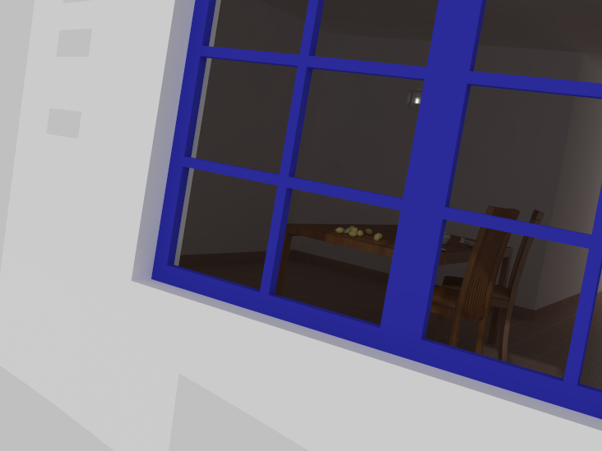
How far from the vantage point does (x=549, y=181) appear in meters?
6.61

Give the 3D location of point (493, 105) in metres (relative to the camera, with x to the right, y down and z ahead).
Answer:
(1.85, -1.15, 6.89)

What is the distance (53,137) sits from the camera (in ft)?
7.92

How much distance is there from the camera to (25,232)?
97.7 inches

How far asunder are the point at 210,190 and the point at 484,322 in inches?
125

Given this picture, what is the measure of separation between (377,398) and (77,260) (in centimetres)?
110

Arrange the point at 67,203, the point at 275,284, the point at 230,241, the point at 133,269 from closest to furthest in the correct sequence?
the point at 275,284 → the point at 133,269 → the point at 67,203 → the point at 230,241

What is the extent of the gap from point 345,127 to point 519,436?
6.34 meters

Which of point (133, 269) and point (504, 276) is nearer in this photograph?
point (133, 269)

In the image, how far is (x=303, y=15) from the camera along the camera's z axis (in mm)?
7070

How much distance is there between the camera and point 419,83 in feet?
24.0

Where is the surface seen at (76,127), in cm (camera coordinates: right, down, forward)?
(-71, -31, 235)

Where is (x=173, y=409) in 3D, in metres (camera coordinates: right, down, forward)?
(-0.37, 0.53, 2.13)

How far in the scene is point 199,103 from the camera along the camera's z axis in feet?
7.32

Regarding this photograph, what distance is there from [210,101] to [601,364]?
3.86 metres

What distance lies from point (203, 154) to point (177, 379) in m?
4.55

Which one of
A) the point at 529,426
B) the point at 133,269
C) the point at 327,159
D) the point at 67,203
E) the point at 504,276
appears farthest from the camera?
the point at 327,159

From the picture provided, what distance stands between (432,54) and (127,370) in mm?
1282

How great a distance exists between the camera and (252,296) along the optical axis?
2084 millimetres

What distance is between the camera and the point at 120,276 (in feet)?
7.37

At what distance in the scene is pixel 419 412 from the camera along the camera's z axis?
1.72 meters

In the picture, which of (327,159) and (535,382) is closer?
(535,382)

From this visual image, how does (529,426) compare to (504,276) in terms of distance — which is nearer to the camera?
(529,426)
